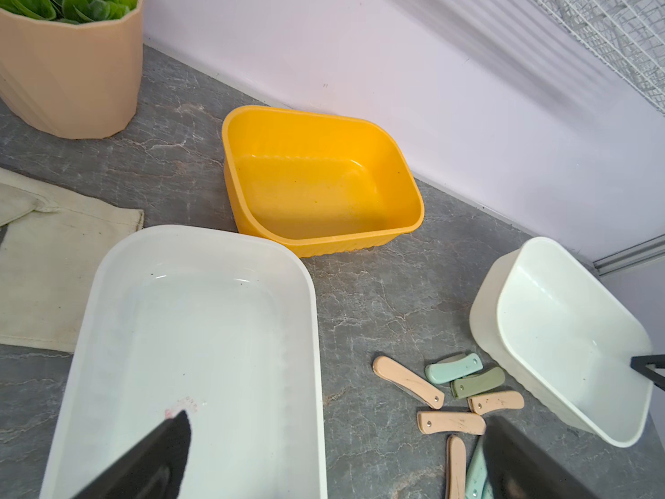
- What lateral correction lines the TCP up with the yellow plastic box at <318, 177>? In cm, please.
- That's 1.0 cm to the left.
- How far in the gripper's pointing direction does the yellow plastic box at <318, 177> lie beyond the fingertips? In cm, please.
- About 36.8 cm.
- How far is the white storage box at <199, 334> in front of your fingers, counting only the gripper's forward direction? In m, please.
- The white storage box at <199, 334> is 0.160 m ahead.
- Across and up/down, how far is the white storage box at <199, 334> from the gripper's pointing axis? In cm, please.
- The sideways and vertical offset from the gripper's axis to the white storage box at <199, 334> is 11.8 cm to the left and 9.2 cm down.
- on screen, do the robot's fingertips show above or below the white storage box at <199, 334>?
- In the frame, the robot's fingertips are below the white storage box at <199, 334>.
